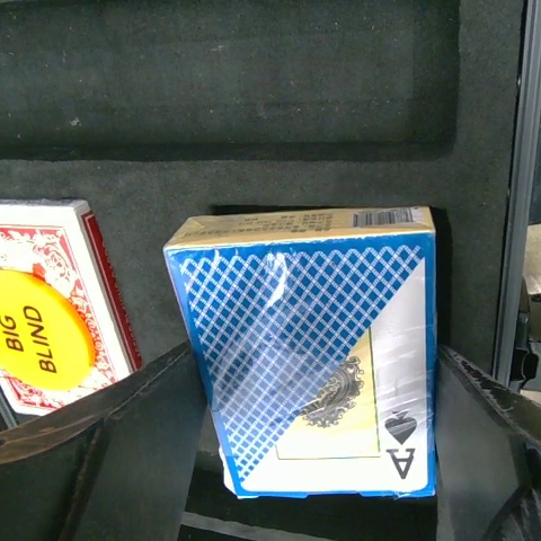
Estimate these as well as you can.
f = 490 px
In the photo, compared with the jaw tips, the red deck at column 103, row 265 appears higher.
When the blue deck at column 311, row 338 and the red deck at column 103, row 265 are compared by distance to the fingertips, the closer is the blue deck.
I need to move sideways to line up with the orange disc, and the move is 10.1 cm to the left.
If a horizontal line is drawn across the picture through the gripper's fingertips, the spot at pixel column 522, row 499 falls below it.
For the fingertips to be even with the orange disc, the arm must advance 1.6 cm.
